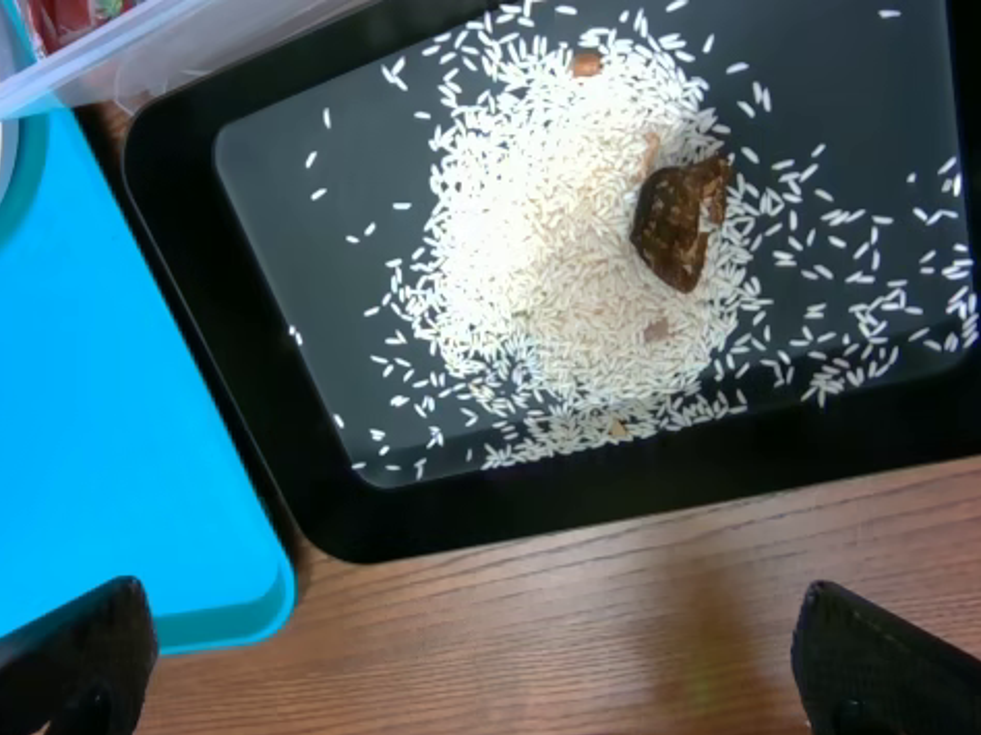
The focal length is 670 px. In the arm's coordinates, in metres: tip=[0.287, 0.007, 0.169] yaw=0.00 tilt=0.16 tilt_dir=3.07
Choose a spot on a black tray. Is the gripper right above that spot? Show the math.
Black tray: at (957, 413)
Where the gripper would land: (545, 281)
Error right in the picture ≈ 0.146 m
Error up in the picture ≈ -0.036 m
Picture right, in the arm's axes = (cos(yaw), sin(yaw)) = (cos(0.00), sin(0.00)) = (1.000, 0.000)
Picture up, in the arm's axes = (-sin(yaw), cos(yaw)) = (0.000, 1.000)
Move = error right · picture right + error up · picture up = 0.146 · (1.000, 0.000) + (-0.036) · (0.000, 1.000) = (0.146, -0.036) m
New position = tip + move = (0.287, 0.007) + (0.146, -0.036) = (0.433, -0.029) m
Length of the move = √(0.146² + (-0.036)²) = 0.150 m
Lined up (within 0.02 m)? 0.150 ≥ 0.02, so no
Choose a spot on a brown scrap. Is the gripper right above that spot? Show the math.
Brown scrap: at (686, 193)
Where the gripper would land: (545, 281)
Error right in the picture ≈ 0.043 m
Error up in the picture ≈ 0.037 m
Picture right, in the arm's axes = (cos(yaw), sin(yaw)) = (cos(0.00), sin(0.00)) = (1.000, 0.000)
Picture up, in the arm's axes = (-sin(yaw), cos(yaw)) = (0.000, 1.000)
Move = error right · picture right + error up · picture up = 0.043 · (1.000, 0.000) + 0.037 · (0.000, 1.000) = (0.043, 0.037) m
New position = tip + move = (0.287, 0.007) + (0.043, 0.037) = (0.330, 0.044) m
Length of the move = √(0.043² + 0.037²) = 0.057 m
Lined up (within 0.02 m)? 0.057 ≥ 0.02, so no
